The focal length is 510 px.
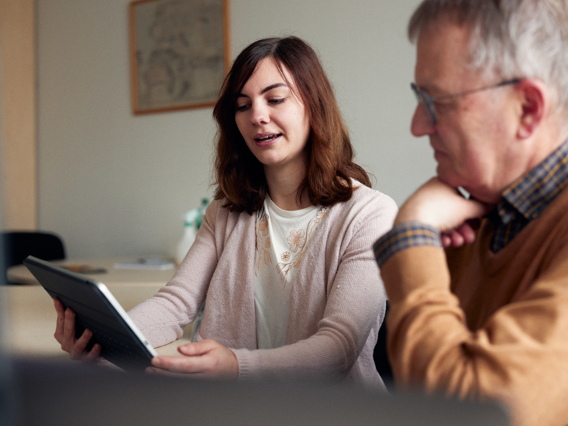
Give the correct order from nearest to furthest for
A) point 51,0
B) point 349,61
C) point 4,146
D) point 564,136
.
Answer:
point 4,146, point 564,136, point 349,61, point 51,0

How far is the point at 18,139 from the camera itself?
11.2 feet

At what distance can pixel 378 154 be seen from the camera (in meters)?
2.65

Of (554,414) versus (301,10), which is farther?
(301,10)

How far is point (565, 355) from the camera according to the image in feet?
1.52

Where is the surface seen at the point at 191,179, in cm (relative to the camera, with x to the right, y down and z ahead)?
(-57, -21, 310)

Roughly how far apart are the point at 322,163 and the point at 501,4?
62cm

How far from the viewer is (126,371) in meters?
0.24

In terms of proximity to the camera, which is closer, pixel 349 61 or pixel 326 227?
pixel 326 227

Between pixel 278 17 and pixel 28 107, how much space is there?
6.21 ft

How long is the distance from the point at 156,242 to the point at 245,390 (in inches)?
122

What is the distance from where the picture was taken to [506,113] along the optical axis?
1.89ft

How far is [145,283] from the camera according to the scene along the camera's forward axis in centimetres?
179

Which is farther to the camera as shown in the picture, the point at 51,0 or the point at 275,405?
the point at 51,0

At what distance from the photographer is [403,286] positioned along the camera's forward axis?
0.56 metres

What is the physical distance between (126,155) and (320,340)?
107 inches

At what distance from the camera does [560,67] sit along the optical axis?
0.58 metres

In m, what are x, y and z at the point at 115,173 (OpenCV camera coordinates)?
(-1.11, -0.26, 3.33)

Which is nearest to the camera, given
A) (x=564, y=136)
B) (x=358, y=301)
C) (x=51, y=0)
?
(x=564, y=136)

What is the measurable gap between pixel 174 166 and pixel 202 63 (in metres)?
0.64

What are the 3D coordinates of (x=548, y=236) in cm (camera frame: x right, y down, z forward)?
(31, 3, 59)

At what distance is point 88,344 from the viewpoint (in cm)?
92

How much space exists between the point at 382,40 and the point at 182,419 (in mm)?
2607
